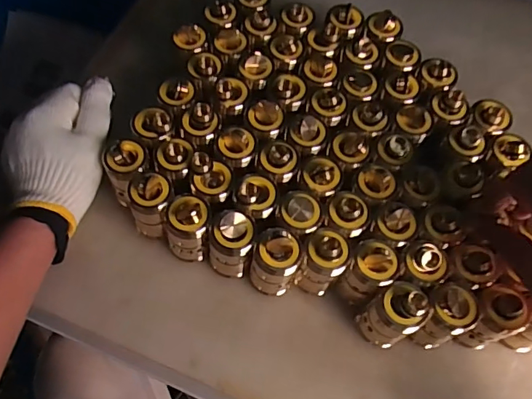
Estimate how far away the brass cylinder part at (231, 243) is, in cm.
40.7
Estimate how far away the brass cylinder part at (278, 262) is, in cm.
40.1
